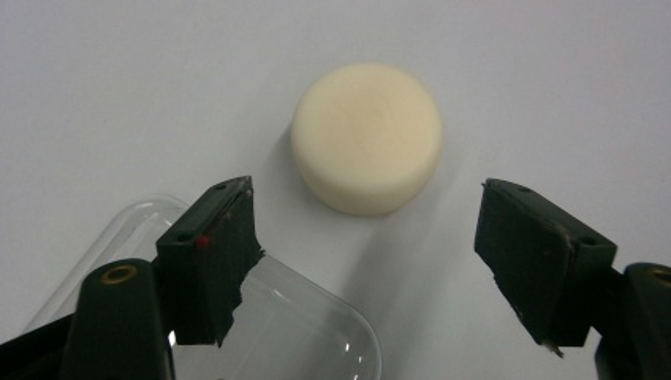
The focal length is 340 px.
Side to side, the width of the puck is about 62 millimeters.
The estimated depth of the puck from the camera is 138 millimeters.
